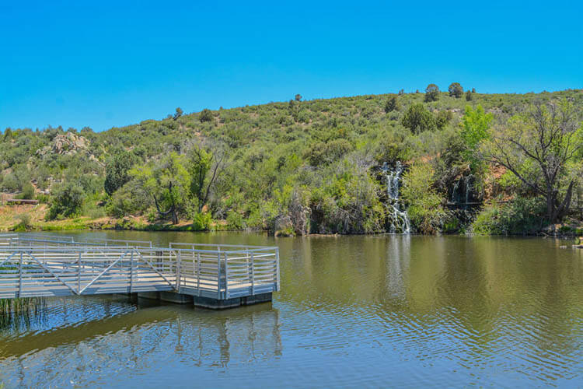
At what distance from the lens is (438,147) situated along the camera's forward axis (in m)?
52.2

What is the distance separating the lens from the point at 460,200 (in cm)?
4825

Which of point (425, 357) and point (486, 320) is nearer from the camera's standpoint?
point (425, 357)

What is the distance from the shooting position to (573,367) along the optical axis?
1028 centimetres

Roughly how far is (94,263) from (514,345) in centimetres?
1631

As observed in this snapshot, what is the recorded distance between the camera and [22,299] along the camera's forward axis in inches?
626

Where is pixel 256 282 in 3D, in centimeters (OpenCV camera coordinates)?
(-135, 341, 1744)

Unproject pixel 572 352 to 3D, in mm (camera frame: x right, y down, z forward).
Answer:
(7094, 3974, 11273)

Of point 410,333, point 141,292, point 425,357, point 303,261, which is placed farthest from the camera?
point 303,261

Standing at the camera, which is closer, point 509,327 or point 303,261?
point 509,327

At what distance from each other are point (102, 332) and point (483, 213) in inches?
1529

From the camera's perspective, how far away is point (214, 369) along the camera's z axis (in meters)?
10.6

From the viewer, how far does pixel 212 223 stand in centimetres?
5941

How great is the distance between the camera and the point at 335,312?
51.0 feet

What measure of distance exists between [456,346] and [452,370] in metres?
1.73

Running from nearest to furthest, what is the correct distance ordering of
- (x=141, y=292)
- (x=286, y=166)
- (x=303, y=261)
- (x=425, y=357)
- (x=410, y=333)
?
(x=425, y=357)
(x=410, y=333)
(x=141, y=292)
(x=303, y=261)
(x=286, y=166)

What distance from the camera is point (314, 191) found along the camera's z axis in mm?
48781

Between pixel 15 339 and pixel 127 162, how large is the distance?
212 ft

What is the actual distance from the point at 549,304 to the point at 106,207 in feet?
219

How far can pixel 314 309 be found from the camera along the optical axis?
16.0 metres

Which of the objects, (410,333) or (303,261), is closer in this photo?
(410,333)

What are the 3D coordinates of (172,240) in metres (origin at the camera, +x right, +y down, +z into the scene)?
(-11.78, 4.52, 44.38)

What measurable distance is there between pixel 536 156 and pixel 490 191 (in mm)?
7533
